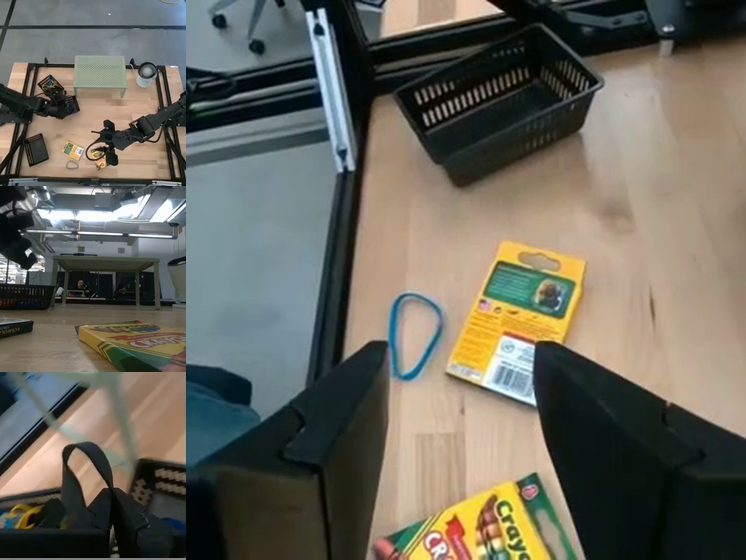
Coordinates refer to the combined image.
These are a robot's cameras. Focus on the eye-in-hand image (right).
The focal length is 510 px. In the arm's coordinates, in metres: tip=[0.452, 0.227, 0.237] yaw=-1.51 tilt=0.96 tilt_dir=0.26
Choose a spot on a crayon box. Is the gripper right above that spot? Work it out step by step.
Crayon box: pixel (470, 527)
Where the gripper would land: (546, 518)
Gap right in the picture ≈ -0.046 m
Gap up in the picture ≈ -0.005 m
Picture right, in the arm's axes = (cos(yaw), sin(yaw)) = (cos(-1.51), sin(-1.51)) = (0.061, -0.998)
Picture up, in the arm's axes = (-sin(yaw), cos(yaw)) = (0.998, 0.061)
Move = gap right × picture right + gap up × picture up = -0.046 × (0.061, -0.998) + (-0.005) × (0.998, 0.061) = (-0.008, 0.046) m
Target = tip + move = (0.452, 0.227) + (-0.008, 0.046) = (0.444, 0.273) m
Length of the move = √((-0.008)² + 0.046²) = 0.047 m
Lined up (within 0.02 m)? 0.047 ≥ 0.02, so no
